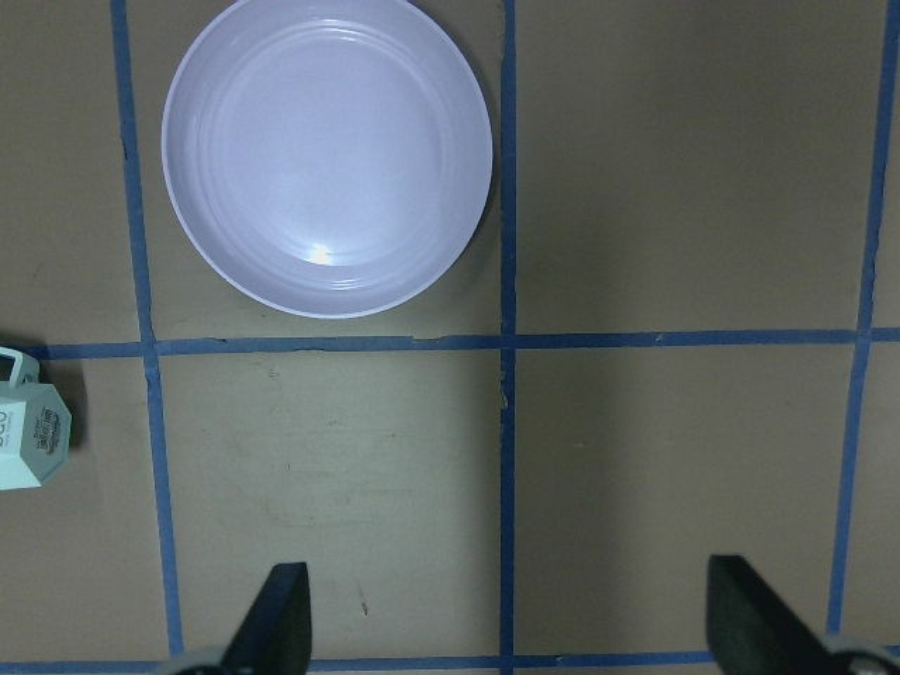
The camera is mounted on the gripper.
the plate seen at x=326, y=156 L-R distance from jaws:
left: 0.096 m
